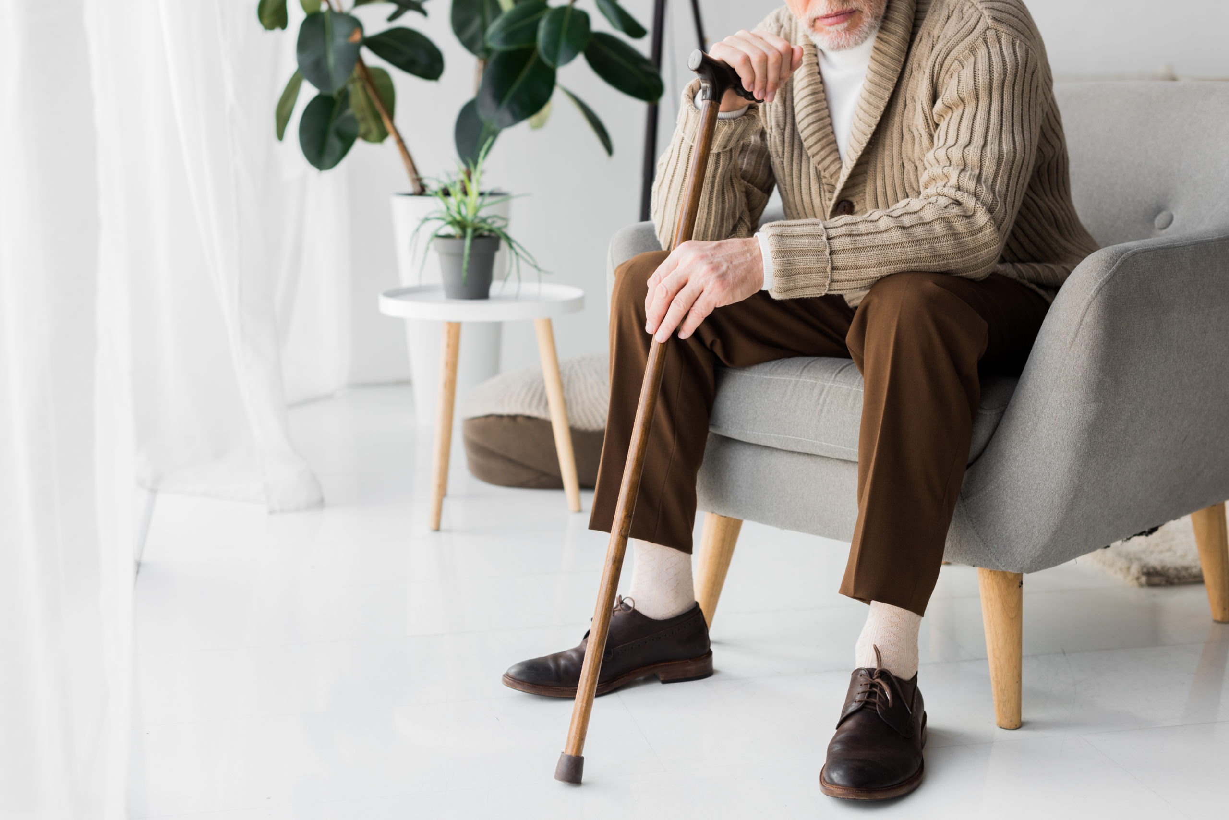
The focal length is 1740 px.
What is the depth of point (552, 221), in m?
4.692
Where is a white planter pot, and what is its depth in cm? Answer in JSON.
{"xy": [430, 332], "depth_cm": 390.2}
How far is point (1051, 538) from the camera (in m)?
2.167
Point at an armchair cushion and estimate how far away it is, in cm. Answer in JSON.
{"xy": [817, 406], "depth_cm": 229.2}
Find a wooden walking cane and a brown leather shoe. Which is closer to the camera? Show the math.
Wooden walking cane: at (643, 423), depth ≈ 212.7 cm
Brown leather shoe: at (624, 656), depth ≈ 238.0 cm
Depths: 212.7 < 238.0
Answer: wooden walking cane
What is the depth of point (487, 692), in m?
2.377
